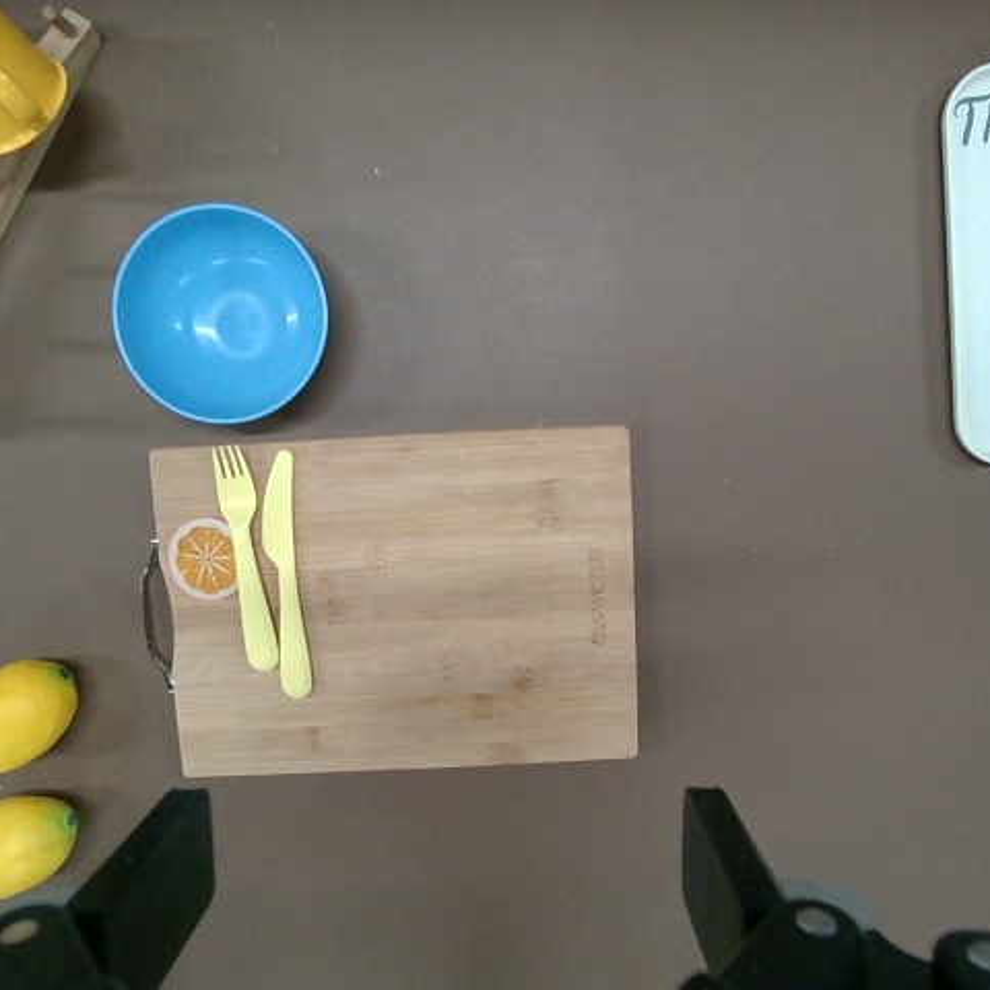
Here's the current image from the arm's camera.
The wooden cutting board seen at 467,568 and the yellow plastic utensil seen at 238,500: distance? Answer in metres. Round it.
0.16 m.
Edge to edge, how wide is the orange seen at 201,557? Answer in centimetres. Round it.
5 cm.
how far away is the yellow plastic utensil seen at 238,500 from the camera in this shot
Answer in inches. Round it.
21 in.
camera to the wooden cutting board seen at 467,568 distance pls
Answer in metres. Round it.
0.55 m.
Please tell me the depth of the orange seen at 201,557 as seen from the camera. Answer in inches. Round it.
22 in.
